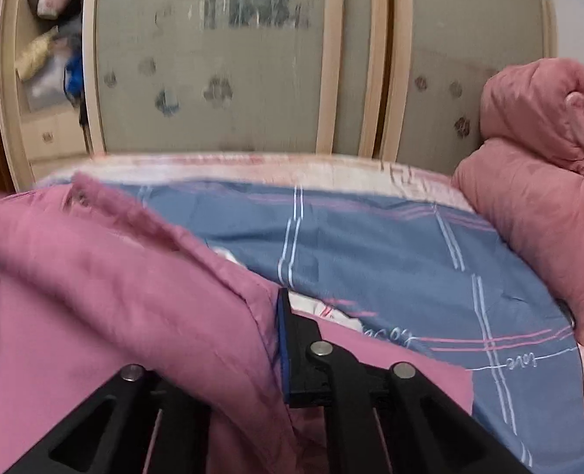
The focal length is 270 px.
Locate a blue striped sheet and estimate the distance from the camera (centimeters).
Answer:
[382, 259], 38.8 centimeters

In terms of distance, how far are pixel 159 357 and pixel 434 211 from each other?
1.918ft

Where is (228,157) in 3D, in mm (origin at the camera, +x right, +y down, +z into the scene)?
(-173, -219, 699)

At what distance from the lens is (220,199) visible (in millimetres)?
494

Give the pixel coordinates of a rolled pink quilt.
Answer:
[548,189]

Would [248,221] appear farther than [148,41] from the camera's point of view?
No

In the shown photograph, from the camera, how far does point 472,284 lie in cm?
35.1

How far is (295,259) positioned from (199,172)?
0.385 meters

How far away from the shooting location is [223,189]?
1.760ft

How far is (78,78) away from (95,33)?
175mm

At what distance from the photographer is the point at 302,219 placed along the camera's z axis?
1.451 ft

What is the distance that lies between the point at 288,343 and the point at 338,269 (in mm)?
279

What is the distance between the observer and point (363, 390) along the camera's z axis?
0.064 m

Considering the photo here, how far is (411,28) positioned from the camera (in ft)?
1.845

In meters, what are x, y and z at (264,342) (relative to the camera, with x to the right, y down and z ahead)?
(-0.010, 0.041, 0.098)

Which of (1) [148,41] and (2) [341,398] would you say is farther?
(1) [148,41]

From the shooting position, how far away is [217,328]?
9.2 cm

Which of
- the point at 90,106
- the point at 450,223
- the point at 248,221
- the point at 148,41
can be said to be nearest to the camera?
the point at 248,221

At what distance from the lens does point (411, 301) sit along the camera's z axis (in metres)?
0.319
